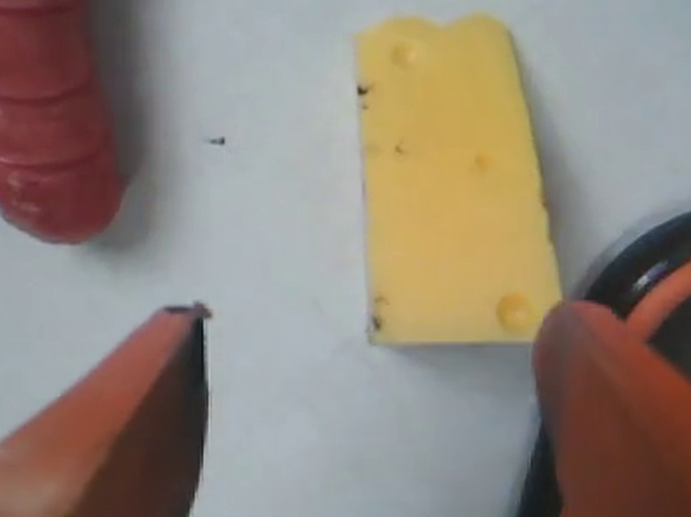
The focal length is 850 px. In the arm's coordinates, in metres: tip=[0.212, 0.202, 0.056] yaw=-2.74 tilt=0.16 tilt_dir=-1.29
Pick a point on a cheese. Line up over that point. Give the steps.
Cheese: pixel (462, 261)
Spot straight below the gripper: (379, 293)
Gap right in the picture ≈ 0.015 m
Gap up in the picture ≈ 0.005 m
Picture right, in the arm's axes = (cos(yaw), sin(yaw)) = (cos(-2.74), sin(-2.74)) = (-0.920, -0.391)
Picture up, in the arm's axes = (-sin(yaw), cos(yaw)) = (0.391, -0.920)
Move = gap right × picture right + gap up × picture up = 0.015 × (-0.920, -0.391) + 0.005 × (0.391, -0.920) = (-0.012, -0.010) m
New position = tip + move = (0.212, 0.202) + (-0.012, -0.010) = (0.200, 0.192) m
Length of the move = √((-0.012)² + (-0.010)²) = 0.016 m
Lined up before moving (within 0.02 m)? 0.016 < 0.02, so yes
